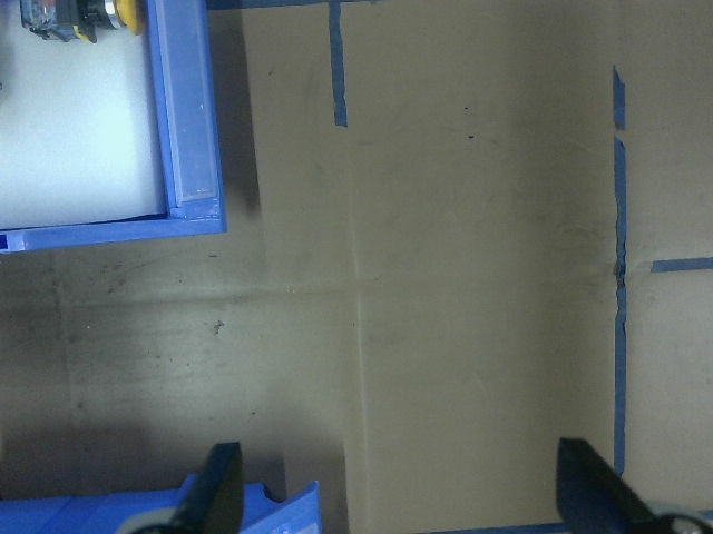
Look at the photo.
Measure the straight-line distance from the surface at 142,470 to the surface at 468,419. They're about 0.294 metres apart.
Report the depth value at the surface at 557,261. Approximately 0.450 metres.
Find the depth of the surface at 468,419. 0.462 metres, roughly.
